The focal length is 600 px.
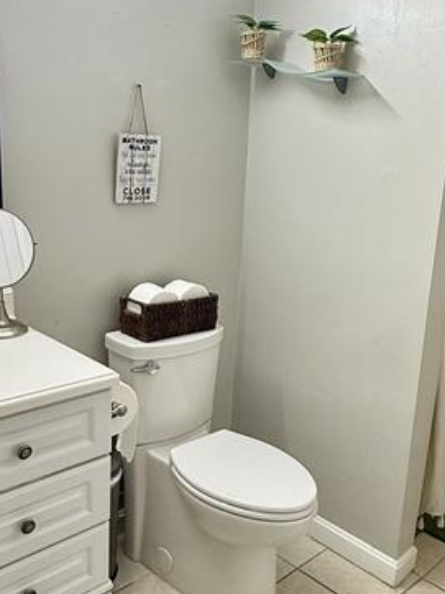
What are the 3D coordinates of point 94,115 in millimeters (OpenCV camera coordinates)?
(-388, -548, 1824)

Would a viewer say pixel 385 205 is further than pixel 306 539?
No

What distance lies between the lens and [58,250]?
184 centimetres

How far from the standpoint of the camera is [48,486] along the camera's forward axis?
4.31 feet

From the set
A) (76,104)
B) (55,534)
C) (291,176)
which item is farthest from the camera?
(291,176)

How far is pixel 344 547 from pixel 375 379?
644 mm

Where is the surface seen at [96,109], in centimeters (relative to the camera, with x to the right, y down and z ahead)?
(-38, -57, 182)

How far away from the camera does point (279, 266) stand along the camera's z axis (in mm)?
2256

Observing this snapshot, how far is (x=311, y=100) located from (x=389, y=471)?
127 centimetres

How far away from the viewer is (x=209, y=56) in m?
2.08

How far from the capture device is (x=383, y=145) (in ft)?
6.18

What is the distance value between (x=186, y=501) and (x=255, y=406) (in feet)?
2.23

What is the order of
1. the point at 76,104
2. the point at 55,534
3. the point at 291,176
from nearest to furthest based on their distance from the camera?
the point at 55,534 < the point at 76,104 < the point at 291,176

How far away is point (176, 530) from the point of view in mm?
1920

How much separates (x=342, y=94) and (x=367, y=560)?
1.57 m

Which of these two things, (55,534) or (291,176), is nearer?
(55,534)

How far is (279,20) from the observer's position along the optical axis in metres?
2.11

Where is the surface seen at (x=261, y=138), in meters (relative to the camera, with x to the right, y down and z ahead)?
(0.14, -0.59, 2.24)

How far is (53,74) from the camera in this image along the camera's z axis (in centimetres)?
171

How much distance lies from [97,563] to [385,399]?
1.03 m

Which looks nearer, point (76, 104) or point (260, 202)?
point (76, 104)

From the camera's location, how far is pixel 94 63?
1.79m

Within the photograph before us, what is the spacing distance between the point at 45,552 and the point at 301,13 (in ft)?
5.91
